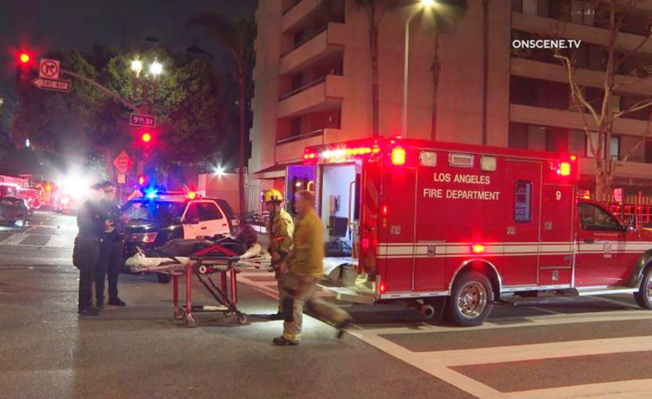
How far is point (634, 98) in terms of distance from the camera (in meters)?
42.6

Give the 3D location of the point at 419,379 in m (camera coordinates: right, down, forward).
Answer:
(0.94, 1.82, 6.26)

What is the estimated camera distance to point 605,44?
39.5 meters

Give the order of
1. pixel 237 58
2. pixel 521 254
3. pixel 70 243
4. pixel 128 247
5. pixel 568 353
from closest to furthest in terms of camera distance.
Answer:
pixel 568 353, pixel 521 254, pixel 128 247, pixel 70 243, pixel 237 58

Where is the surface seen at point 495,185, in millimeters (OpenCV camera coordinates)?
(2510, -209, 9141)

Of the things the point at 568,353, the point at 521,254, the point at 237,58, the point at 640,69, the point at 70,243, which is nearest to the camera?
the point at 568,353

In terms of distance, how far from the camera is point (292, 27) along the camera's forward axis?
3666cm

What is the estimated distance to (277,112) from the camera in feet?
123

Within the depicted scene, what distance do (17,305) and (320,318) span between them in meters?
4.46

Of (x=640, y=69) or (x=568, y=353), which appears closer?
(x=568, y=353)

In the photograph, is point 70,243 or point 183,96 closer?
point 70,243

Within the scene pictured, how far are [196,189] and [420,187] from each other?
4076 centimetres

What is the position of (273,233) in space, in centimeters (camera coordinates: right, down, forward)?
(-72, 46, 846)

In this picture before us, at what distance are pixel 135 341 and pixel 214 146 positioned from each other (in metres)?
34.9

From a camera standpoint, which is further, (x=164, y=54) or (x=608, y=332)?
(x=164, y=54)

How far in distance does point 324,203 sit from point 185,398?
539cm

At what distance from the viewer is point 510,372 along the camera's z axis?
21.8 ft

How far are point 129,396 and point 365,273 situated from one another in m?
3.91

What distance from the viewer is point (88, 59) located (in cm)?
4019

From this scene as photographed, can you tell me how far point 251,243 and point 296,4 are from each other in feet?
95.9

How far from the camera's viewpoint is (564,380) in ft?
21.0

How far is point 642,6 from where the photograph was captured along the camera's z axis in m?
39.8

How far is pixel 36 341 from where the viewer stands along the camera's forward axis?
7.04 metres
